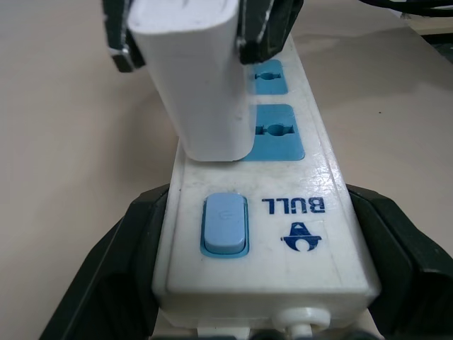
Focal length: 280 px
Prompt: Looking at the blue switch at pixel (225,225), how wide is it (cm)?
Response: approximately 1.3 cm

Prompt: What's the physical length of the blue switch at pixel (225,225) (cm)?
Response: approximately 1.9 cm

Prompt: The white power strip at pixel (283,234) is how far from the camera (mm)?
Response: approximately 76 mm

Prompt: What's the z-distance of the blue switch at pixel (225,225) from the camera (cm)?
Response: approximately 7.5 cm

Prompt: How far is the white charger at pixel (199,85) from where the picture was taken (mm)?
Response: approximately 62 mm

